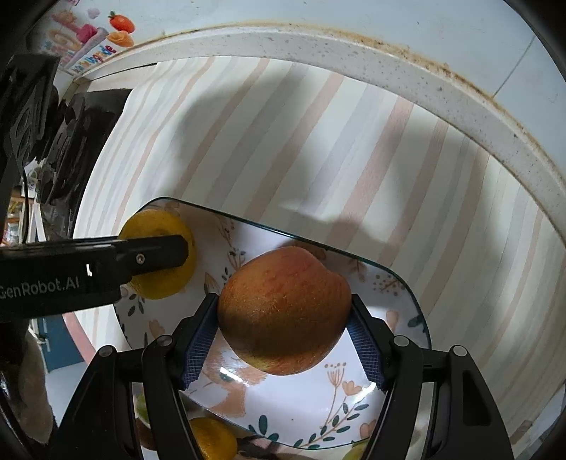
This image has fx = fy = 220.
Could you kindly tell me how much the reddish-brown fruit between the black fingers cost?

Sorry, the photo can't show that

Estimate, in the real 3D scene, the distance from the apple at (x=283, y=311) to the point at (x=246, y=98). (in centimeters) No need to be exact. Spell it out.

eighteen centimetres

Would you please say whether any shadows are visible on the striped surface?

Yes, soft dark shadows fall across the striped surface.

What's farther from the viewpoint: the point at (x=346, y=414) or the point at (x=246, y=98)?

the point at (x=246, y=98)

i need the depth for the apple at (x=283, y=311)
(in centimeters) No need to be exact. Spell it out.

eight centimetres

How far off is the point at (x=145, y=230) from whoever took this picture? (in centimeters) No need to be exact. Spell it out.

twelve centimetres

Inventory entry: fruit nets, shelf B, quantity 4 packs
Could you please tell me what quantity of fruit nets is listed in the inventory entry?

4 packs

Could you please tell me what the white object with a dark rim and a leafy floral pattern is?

A plate or shallow dish

